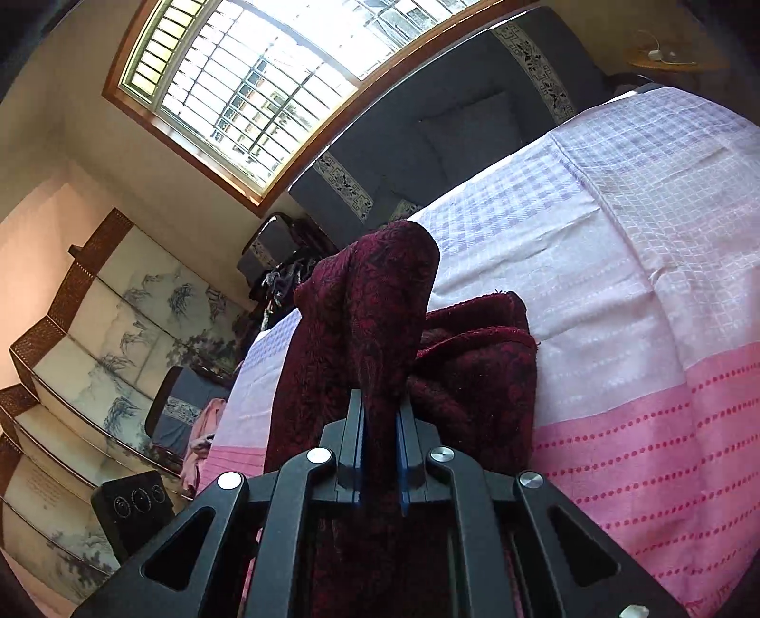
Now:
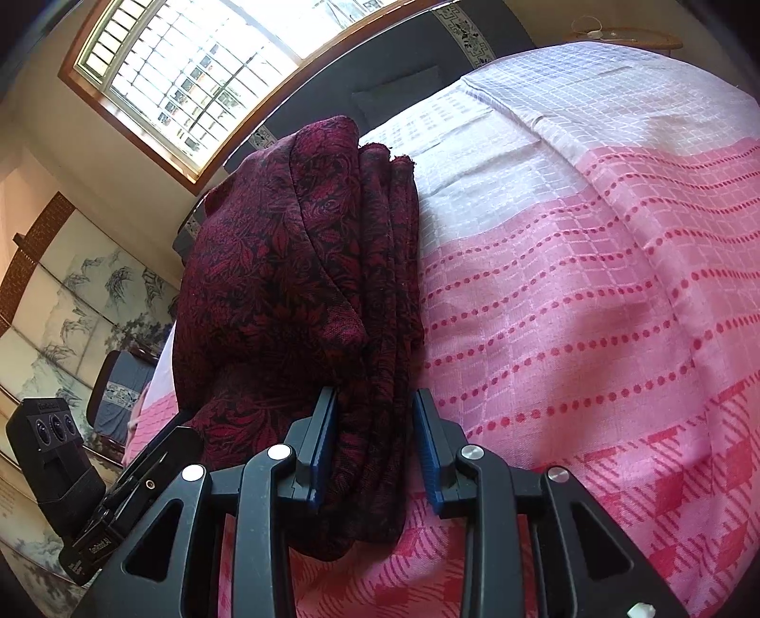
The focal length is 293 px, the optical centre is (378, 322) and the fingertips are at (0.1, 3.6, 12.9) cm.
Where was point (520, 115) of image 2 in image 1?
[638, 252]
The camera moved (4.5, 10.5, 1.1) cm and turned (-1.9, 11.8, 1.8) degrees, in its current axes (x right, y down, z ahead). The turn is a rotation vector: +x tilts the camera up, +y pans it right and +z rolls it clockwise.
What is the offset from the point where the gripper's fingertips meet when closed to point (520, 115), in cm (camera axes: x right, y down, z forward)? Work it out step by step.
Same point in image 1: (638, 252)
Lens distortion: too large to triangulate
Depth by eye ≈ 17.4 cm
Right of the camera ≈ 11.6 cm
Down from the camera ≈ -16.9 cm
Offset = (right, down, depth) - fingertips = (11.6, -16.9, 17.4) - (0.1, 3.6, 12.9) = (11.5, -20.5, 4.5) cm
Would closing now pinch that exact spot? no
